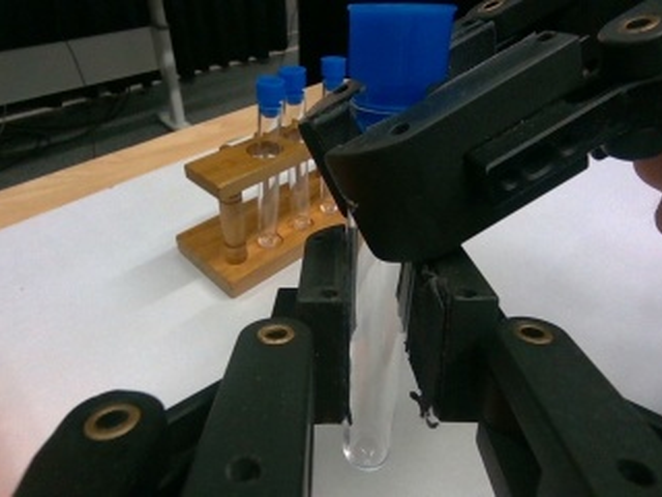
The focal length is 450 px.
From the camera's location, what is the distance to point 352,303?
0.268ft

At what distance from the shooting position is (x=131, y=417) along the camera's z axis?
0.192 ft

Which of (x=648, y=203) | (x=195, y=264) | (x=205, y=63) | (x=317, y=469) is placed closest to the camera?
(x=317, y=469)

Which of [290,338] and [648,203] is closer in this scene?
[290,338]

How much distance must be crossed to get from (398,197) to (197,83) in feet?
8.022

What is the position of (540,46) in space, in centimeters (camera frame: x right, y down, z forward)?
(3.2, -3.1, 6.7)

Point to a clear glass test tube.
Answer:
(375, 351)

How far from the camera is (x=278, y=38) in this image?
259.7 cm

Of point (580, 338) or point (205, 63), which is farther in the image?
point (205, 63)

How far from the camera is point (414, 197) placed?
7.0cm

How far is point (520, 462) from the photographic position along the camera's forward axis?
66 mm

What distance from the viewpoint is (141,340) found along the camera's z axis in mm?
269

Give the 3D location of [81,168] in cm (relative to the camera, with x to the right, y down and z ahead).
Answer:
(-25.3, -8.1, 45.7)

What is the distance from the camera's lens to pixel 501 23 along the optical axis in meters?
0.100

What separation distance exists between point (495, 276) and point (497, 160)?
0.271 m

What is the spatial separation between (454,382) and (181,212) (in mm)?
331

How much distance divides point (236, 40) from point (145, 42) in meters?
0.857

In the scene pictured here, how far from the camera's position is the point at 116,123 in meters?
1.903
